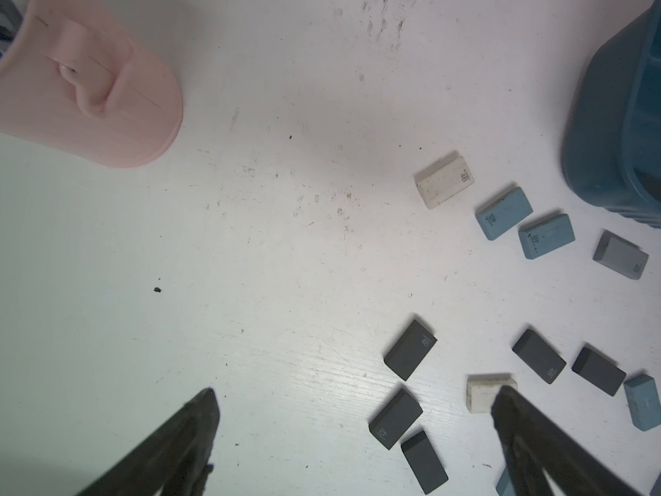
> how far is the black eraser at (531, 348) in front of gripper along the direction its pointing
12.3 cm
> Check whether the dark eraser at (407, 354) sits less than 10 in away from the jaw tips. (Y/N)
Y
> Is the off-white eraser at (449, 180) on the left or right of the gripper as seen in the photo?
right
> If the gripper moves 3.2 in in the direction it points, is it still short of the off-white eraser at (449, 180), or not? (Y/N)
Y
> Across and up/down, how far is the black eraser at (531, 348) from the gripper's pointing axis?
right 15.8 cm, down 10.5 cm
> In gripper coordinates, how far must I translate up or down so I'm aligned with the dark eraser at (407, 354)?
down 9.9 cm
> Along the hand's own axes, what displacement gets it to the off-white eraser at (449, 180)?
right 7.8 cm, up 2.7 cm, forward 17.2 cm
